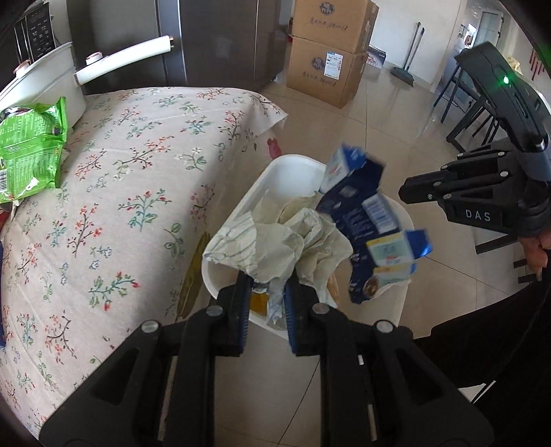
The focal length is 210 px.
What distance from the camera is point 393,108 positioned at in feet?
3.391

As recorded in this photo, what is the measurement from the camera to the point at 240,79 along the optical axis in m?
0.658

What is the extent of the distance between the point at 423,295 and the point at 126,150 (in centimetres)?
73.9

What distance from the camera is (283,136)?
725mm

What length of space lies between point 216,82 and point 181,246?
56.5 cm

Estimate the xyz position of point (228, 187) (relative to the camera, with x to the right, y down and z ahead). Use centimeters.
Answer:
(-5.0, -3.8, 27.5)

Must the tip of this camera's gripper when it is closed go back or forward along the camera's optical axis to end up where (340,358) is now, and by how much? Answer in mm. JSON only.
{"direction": "back", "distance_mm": 79}

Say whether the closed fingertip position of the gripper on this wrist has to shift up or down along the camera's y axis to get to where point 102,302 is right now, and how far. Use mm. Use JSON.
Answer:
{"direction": "down", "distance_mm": 35}

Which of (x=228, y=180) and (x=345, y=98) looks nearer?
(x=228, y=180)

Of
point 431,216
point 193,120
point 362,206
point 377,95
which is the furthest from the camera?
point 377,95

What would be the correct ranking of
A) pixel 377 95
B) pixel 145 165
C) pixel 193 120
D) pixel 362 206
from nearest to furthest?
pixel 362 206, pixel 145 165, pixel 193 120, pixel 377 95

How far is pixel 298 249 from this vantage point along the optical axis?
0.344 feet

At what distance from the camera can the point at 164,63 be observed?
0.385m

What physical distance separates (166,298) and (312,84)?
42.20 inches

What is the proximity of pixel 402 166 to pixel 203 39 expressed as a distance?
32.66 inches

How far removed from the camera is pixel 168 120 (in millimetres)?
249

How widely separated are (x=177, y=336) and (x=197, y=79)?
57.6cm

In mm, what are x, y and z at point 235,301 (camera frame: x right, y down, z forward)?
(-13, 35, 82)

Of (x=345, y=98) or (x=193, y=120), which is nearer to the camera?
(x=193, y=120)

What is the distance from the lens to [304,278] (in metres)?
0.111

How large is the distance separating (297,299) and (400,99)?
1732 millimetres

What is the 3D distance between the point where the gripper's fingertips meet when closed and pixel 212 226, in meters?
0.137

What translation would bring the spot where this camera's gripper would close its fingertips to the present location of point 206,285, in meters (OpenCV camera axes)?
(-0.057, 0.031, 0.059)

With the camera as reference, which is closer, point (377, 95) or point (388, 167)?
point (388, 167)

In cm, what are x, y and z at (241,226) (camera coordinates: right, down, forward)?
(-1.2, 0.5, 10.4)

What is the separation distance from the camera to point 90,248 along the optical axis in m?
0.146

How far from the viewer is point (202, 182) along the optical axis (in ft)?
0.652
